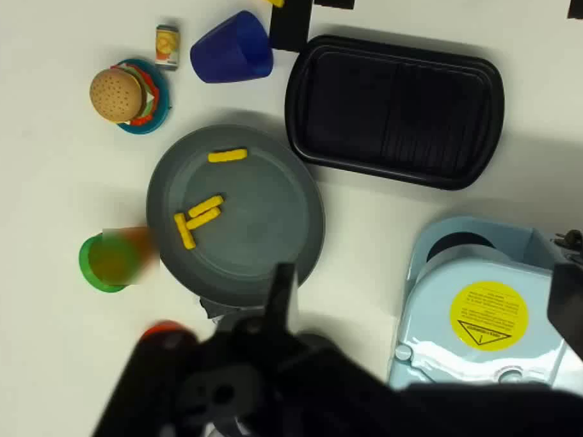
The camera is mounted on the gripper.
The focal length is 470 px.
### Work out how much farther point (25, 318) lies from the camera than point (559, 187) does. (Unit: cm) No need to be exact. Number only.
28

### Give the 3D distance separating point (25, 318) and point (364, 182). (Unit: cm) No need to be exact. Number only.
62

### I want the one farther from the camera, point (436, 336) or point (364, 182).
point (364, 182)

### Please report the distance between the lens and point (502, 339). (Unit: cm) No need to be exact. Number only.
39

